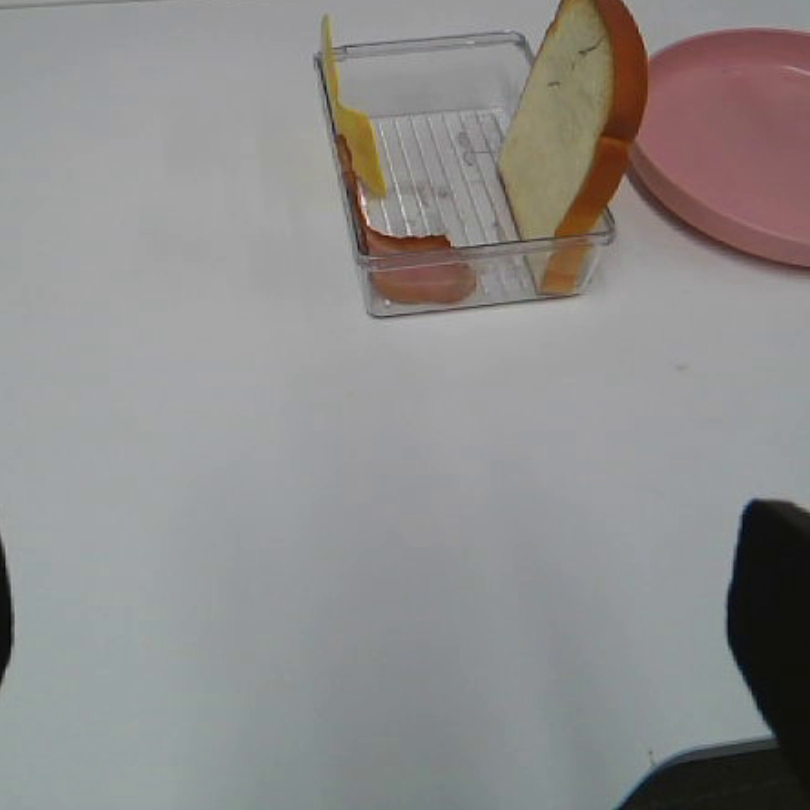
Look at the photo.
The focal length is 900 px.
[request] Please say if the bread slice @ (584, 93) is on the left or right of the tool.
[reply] Right
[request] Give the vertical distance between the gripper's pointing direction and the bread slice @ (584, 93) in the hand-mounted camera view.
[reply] Up: 25 mm
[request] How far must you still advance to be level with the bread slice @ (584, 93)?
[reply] 346 mm
